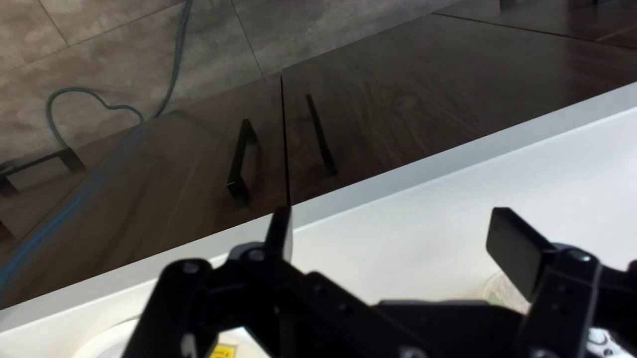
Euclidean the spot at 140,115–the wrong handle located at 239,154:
76.9 centimeters.
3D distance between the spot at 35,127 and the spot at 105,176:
56.0 centimeters.
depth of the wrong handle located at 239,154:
47.6 centimeters.
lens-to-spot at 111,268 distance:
38.8 centimeters.
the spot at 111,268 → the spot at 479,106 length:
43.8 centimeters.
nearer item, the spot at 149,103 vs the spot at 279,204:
The spot at 279,204.
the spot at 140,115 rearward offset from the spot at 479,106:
68.2 centimeters.
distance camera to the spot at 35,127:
107.0 centimeters.
